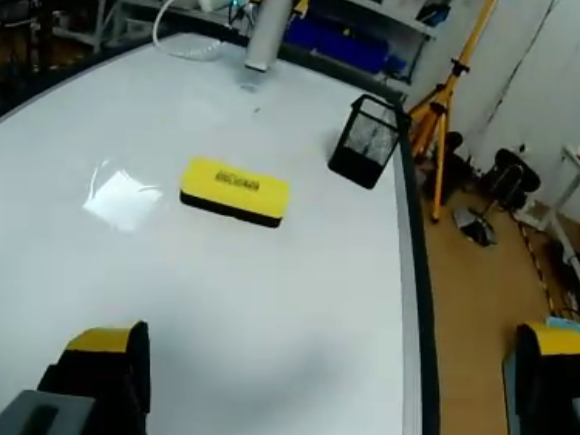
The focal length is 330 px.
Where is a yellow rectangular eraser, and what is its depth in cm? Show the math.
Position in the image: (212, 186)
Opposite edges: (183, 177), (287, 205)
Size in pixels = √((287 − 183)² + (205 − 177)²) = 108 px
Real size ≈ 10.9 cm
Depth = focal length × real size / size in pixels = 330 × 10.9 / 108 = 33.3 cm
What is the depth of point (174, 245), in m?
0.264
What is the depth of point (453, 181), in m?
2.087
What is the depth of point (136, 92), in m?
0.437
